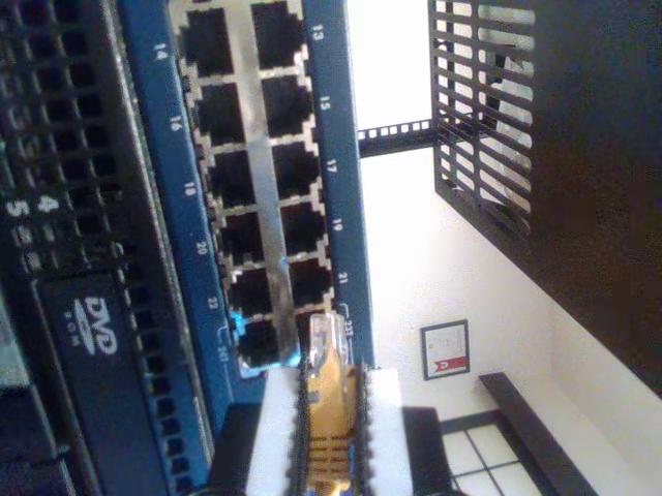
Checking: how far is the spot at (36,367) from my camera right now? Don't use digits. Thirteen centimetres
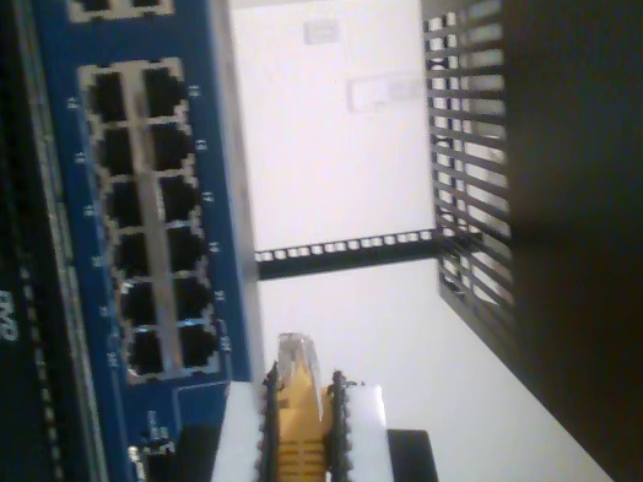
Checking: how far is the spot at (367,280) from my camera right now? Don't use digits. Three hundred forty-five centimetres
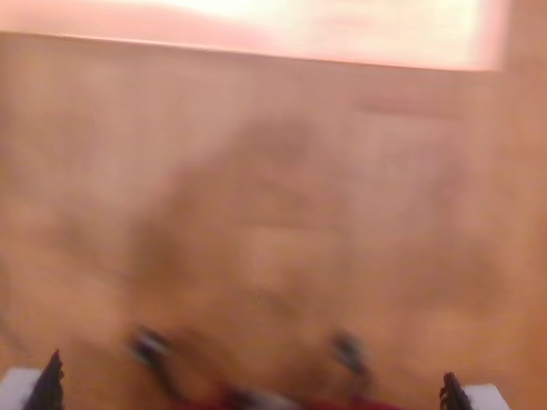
Checking: how far is the spot at (70,108) from my camera right now? Don't use digits. Twenty-eight centimetres
